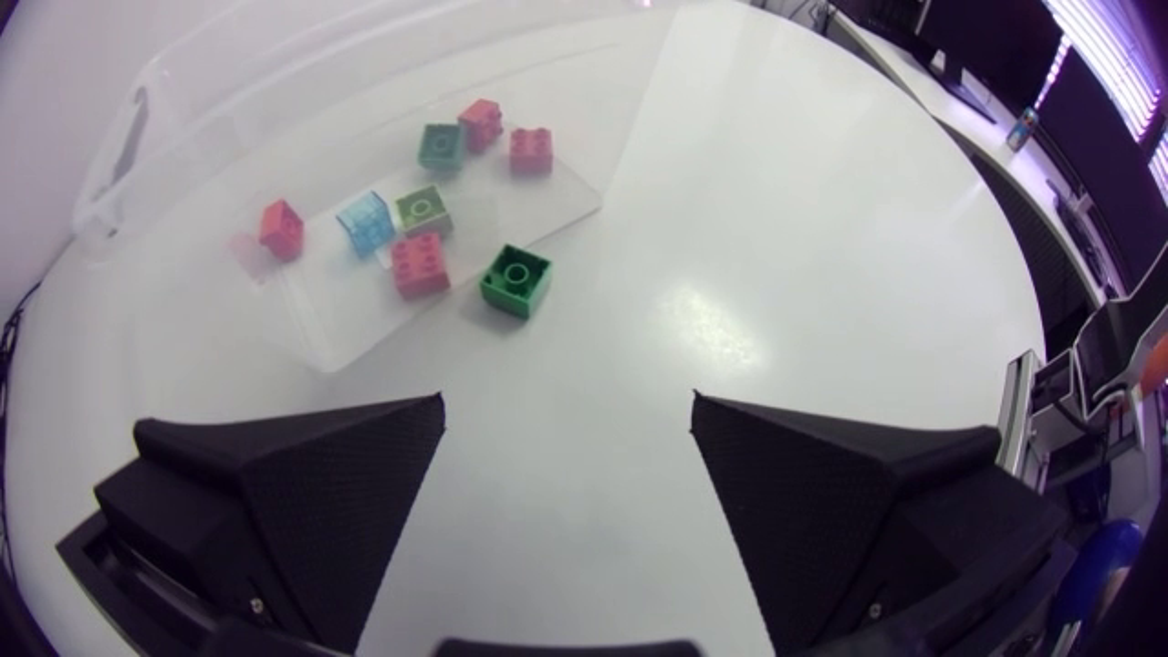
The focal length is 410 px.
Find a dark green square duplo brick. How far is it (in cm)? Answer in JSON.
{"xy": [517, 280], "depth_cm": 24.5}
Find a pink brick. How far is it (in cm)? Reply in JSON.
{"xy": [420, 261], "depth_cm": 20.1}
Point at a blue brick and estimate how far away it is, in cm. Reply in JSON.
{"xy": [367, 221], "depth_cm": 15.2}
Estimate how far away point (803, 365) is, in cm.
23.8
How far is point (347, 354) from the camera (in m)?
0.216
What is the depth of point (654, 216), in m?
0.294
